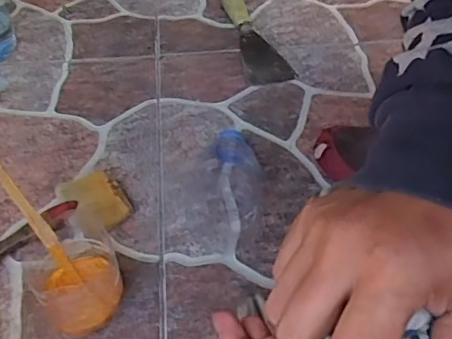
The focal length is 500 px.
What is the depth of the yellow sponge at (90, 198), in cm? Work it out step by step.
Endpoints: (60, 183), (121, 222)
Actual span ≈ 7.3 cm
Span in pixels = √((121 − 60)² + (222 − 183)²) = 72 px
Distance from the camera = focal length × actual span ÷ span in pixels = 500 × 7.3 ÷ 72 = 50.7 cm
